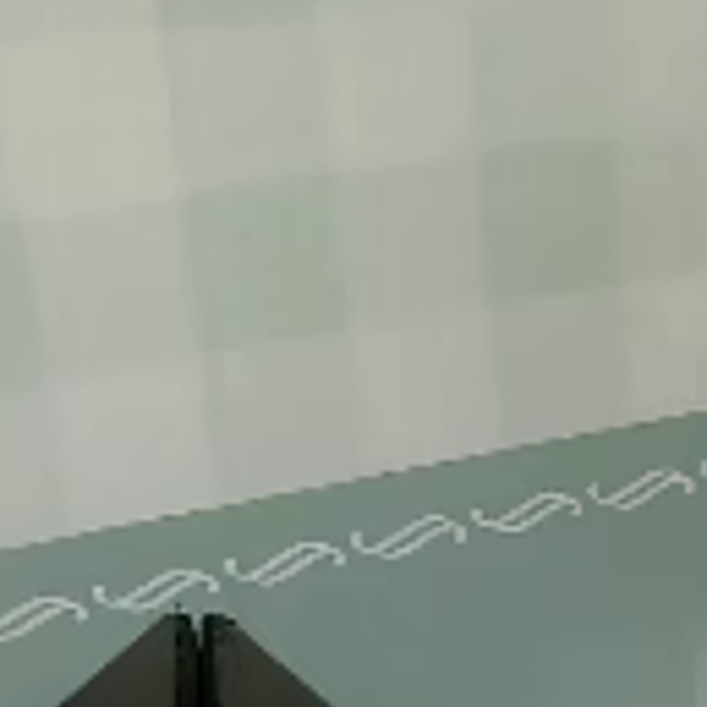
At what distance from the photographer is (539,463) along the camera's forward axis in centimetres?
35.7

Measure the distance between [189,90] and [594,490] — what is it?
0.152m

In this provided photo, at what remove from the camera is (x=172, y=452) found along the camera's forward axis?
32.3 cm

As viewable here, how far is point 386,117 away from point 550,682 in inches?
6.27

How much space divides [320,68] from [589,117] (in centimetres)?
7.3

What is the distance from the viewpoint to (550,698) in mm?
365

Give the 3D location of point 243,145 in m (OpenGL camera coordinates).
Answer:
(-0.026, 0.050, -0.320)

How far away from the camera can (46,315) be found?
0.309 metres

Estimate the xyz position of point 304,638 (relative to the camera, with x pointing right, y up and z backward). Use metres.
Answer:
(-0.013, -0.074, -0.339)

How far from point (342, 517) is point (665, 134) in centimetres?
13.0

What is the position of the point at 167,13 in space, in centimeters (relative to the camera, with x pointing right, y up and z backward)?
(-4.4, 7.9, -31.1)

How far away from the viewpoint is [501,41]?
1.113 feet

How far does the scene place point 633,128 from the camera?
1.161 ft

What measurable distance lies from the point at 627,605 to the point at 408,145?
141 mm

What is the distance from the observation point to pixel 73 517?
0.316 metres

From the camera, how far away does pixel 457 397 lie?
347mm

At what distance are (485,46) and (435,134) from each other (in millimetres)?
25

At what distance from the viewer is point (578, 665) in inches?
14.46
